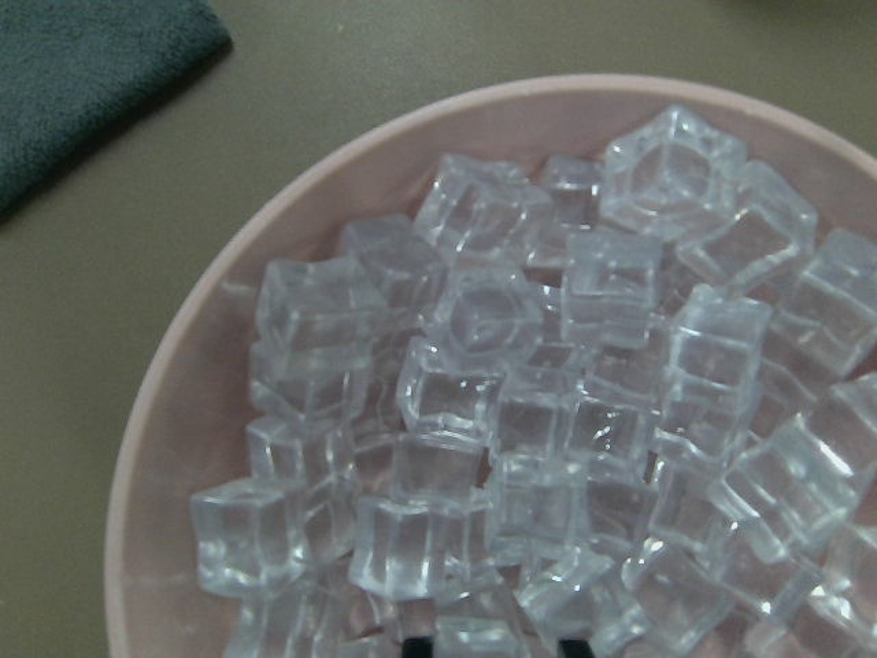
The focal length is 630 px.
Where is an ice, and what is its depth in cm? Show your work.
Location: (672, 172)
Endpoints: (605, 158), (734, 187)
Span in the image = √((734 − 605)² + (187 − 158)²) = 132 px
Actual span ≈ 2.9 cm
Depth = focal length × actual span / span in the image = 630 × 2.9 / 132 = 13.8 cm
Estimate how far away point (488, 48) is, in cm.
23.7
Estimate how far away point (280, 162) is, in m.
0.23
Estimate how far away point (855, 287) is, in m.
0.14
